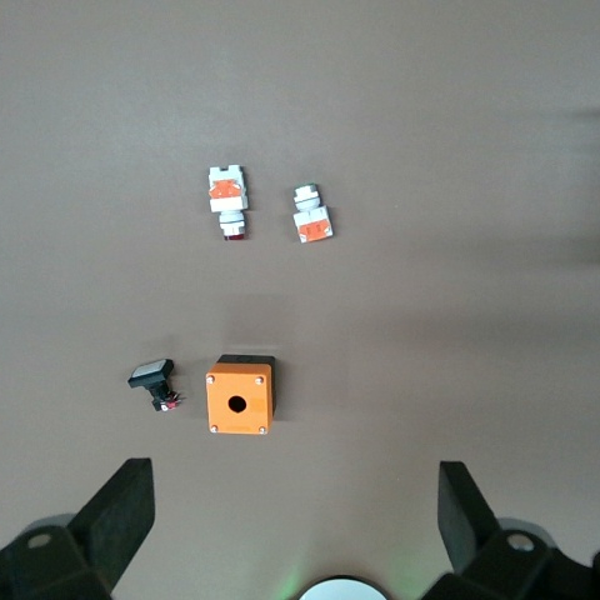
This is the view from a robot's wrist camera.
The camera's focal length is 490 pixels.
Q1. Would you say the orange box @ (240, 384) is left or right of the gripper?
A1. left

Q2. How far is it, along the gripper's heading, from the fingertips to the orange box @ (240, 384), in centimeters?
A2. roughly 39.6cm

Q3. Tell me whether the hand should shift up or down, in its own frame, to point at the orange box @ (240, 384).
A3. down

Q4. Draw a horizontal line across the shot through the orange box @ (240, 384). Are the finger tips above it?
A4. no

